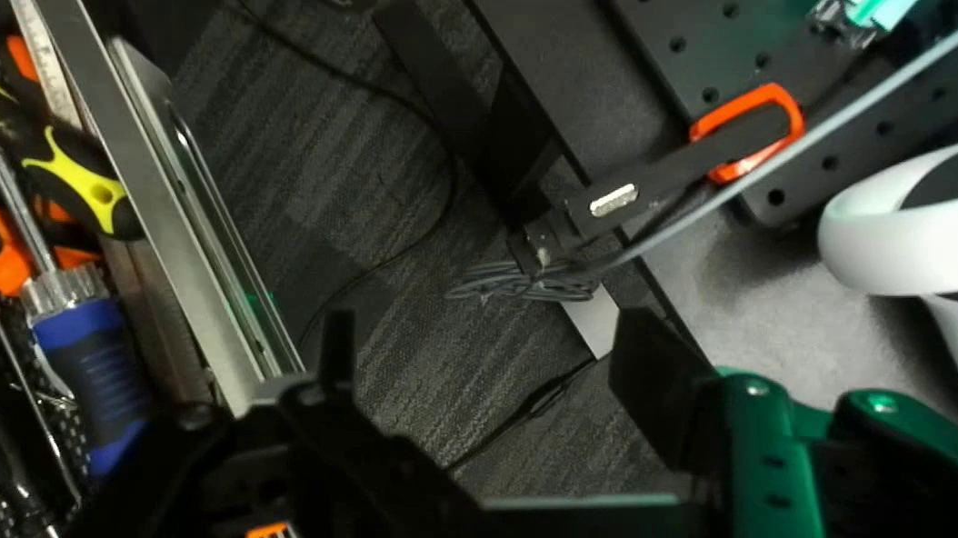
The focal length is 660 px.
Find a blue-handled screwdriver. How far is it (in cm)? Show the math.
Position in the image: (76, 316)
Opposite edges: (31, 322), (107, 291)
Size in the image = √((107 - 31)² + (322 - 291)²) = 82 px
Physical size ≈ 3.3 cm
Depth = focal length · physical size / size in the image = 660 · 3.3 / 82 = 26.6 cm
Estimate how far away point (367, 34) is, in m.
1.081
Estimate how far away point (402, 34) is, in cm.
104.6
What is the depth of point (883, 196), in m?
0.247
